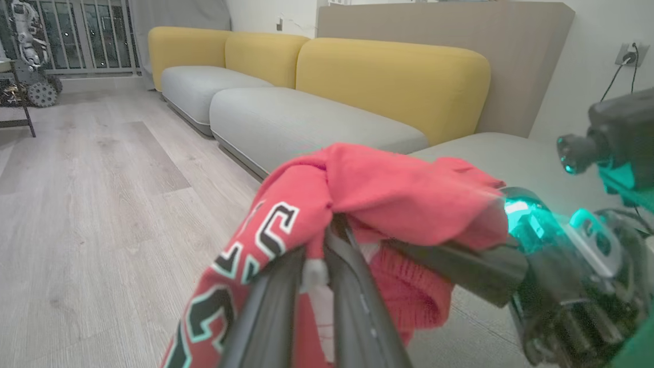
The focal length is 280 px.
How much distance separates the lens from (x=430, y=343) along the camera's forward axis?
1.361 feet

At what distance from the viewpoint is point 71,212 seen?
3.331 feet

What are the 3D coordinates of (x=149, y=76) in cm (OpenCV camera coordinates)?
(-192.7, -116.9, 288.6)

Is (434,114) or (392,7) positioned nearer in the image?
(434,114)

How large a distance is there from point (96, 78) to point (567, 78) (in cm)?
384.4

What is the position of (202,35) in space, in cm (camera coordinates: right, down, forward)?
(-112.3, -133.3, 238.7)

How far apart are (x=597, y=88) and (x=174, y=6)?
348.3cm

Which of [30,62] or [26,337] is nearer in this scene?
[26,337]

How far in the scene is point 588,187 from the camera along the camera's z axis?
74.0 cm

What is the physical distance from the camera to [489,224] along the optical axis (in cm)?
10.0

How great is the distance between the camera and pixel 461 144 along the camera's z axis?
97.7cm

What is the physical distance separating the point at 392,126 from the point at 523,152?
1.545 feet

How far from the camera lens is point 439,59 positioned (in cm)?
114.6

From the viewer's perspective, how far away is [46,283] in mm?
736

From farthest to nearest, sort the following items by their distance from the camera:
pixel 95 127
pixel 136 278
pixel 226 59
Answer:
pixel 226 59
pixel 95 127
pixel 136 278

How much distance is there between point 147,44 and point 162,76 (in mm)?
833

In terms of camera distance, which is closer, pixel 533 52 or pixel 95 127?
pixel 533 52

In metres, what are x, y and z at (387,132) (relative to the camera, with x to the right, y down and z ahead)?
(0.230, -0.201, 1.072)

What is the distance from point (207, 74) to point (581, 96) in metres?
2.121

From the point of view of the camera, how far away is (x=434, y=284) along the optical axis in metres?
0.108

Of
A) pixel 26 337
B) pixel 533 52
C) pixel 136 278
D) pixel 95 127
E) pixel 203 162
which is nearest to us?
pixel 26 337

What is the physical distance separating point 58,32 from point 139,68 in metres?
0.759

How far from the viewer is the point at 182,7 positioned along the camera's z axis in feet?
9.070
